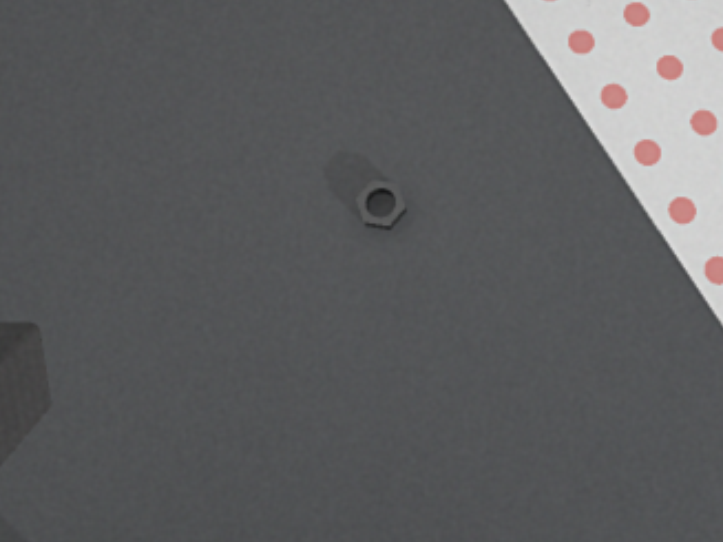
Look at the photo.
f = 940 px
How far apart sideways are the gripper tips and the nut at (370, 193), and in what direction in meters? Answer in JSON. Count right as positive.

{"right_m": -0.02}

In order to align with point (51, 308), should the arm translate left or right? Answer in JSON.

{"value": "left"}

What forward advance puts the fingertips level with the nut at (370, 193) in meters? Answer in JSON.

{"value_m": 0.11}

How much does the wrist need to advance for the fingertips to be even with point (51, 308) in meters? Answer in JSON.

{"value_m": 0.09}

